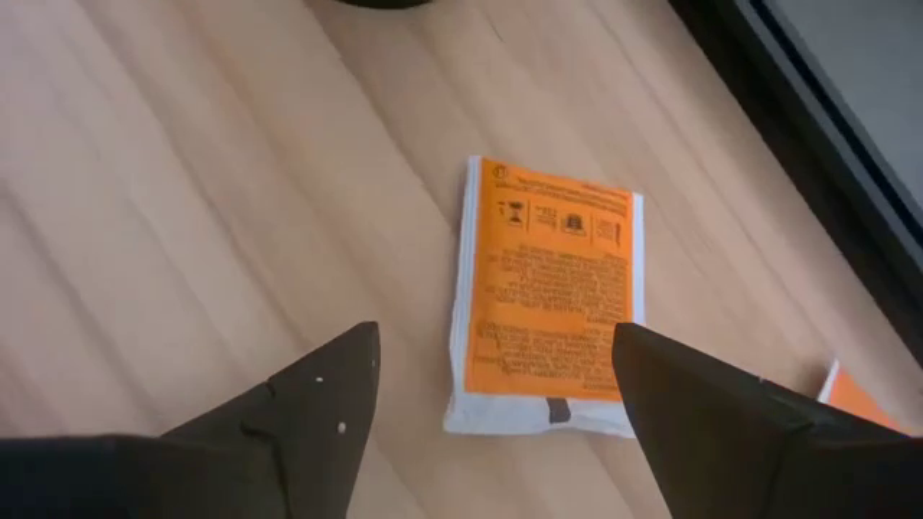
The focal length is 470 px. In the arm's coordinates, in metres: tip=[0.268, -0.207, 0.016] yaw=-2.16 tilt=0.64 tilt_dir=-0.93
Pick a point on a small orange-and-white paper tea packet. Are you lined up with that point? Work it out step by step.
Small orange-and-white paper tea packet: at (550, 287)
Where the gripper would land if lowered vertically: (474, 347)
Offset right in the image: about 0.024 m
Offset up in the image: about 0.018 m
Image right, in the arm's axes = (cos(yaw), sin(yaw)) = (cos(-2.16), sin(-2.16)) = (-0.556, -0.831)
Image up, in the arm's axes = (-sin(yaw), cos(yaw)) = (0.831, -0.556)
Move = offset right * image right + offset up * image up = 0.024 * (-0.556, -0.831) + 0.018 * (0.831, -0.556) = (0.002, -0.030) m
Goal = tip + move = (0.268, -0.207) + (0.002, -0.030) = (0.270, -0.237) m
Distance to move = sqrt(0.002^2 + (-0.030)^2) = 0.030 m
Lined up (within 0.02 m)? 0.030 >= 0.02, so no
